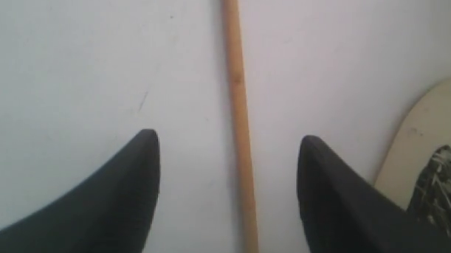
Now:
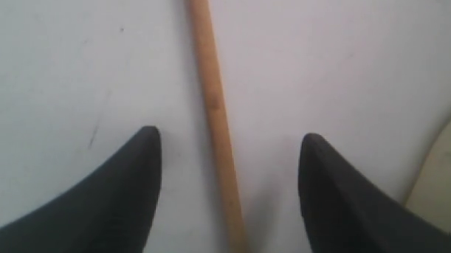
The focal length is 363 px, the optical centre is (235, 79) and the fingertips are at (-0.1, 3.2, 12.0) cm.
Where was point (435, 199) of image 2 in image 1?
[401, 167]
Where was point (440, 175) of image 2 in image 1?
[405, 148]
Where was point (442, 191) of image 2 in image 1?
[407, 159]
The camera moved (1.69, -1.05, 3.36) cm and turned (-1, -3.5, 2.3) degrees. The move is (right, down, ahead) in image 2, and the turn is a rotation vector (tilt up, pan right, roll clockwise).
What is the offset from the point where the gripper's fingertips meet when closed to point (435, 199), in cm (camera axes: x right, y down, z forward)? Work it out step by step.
Match in image 1: (401, 167)
Lens distortion: small
With the camera's turn undone = (401, 167) rotated by (1, 3.5, -2.3) degrees = (431, 156)
Disparity in y = 156 − 199 = -43 px
Pixels from centre = 156 − 79 = 77 px
Depth = (focal length × move down − pixels from centre × move ahead) / disparity = (363 × (-1.05) − 77 × 3.36) / (-43) = (-381.15 − 258.72) / (-43) = -639.87 / (-43) = 14.9 cm
Right of the camera = (x − centre x) × depth / focal length = (435 − 235) × 14.9 / 363 = 8.2 cm
Down from the camera = (y − centre y) × depth / focal length = (199 − 79) × 14.9 / 363 = 4.9 cm
Offset = (right, down, depth) − fingertips = (8.2, 4.9, 14.9) − (-0.1, 3.2, 12.0) = (8.3, 1.7, 2.9) cm
Between the fingers? no
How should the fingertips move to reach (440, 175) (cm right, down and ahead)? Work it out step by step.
Match in image 1: (405, 148)
Lens distortion: small
With the camera's turn undone = (405, 148) rotated by (1, 3.5, -2.3) degrees = (435, 136)
Disparity in y = 136 − 175 = -39 px
Pixels from centre = 136 − 79 = 57 px
Depth = (focal length × move down − pixels from centre × move ahead) / disparity = (363 × (-1.05) − 57 × 3.36) / (-39) = (-381.15 − 191.52) / (-39) = -572.67 / (-39) = 14.7 cm
Right of the camera = (x − centre x) × depth / focal length = (440 − 235) × 14.7 / 363 = 8.3 cm
Down from the camera = (y − centre y) × depth / focal length = (175 − 79) × 14.7 / 363 = 3.9 cm
Offset = (right, down, depth) − fingertips = (8.3, 3.9, 14.7) − (-0.1, 3.2, 12.0) = (8.4, 0.7, 2.7) cm
Between the fingers? no
